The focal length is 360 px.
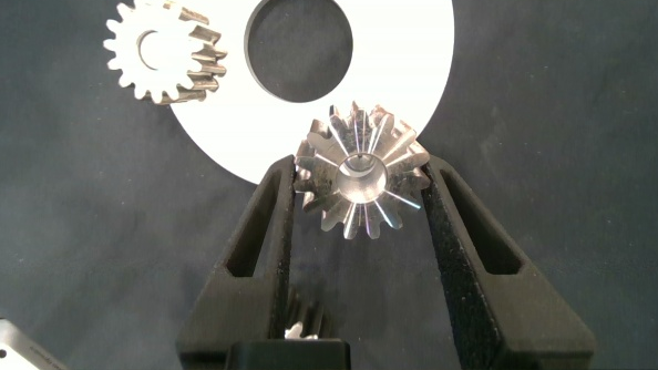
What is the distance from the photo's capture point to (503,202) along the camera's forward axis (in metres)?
0.180

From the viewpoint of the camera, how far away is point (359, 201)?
10.9 cm

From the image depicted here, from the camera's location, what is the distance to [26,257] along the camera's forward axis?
0.218m

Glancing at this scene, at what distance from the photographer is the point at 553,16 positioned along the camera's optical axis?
15.7 centimetres

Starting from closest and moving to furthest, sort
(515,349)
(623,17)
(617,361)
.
(515,349) → (623,17) → (617,361)

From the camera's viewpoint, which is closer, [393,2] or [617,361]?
[393,2]

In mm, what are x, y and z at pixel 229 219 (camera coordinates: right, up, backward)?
(-55, -19, -198)

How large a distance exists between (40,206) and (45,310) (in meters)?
0.071

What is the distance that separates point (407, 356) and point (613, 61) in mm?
181

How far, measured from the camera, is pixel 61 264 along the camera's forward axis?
21.7cm

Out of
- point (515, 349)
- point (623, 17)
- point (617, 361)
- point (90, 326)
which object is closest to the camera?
point (515, 349)

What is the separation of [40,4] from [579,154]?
0.277 m

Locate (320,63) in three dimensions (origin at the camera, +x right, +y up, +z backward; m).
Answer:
(-0.004, 0.058, -0.171)

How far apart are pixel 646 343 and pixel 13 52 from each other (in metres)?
0.370

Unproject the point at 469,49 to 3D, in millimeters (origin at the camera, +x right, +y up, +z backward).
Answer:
(64, 62, -164)

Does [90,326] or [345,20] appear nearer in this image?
[345,20]

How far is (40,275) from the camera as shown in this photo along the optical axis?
220 millimetres

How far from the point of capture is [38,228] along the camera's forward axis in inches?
8.35

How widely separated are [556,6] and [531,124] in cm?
5.1

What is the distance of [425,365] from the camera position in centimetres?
21.0

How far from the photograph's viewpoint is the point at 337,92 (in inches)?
6.73

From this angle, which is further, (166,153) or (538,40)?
(166,153)

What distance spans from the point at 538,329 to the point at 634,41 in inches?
6.24
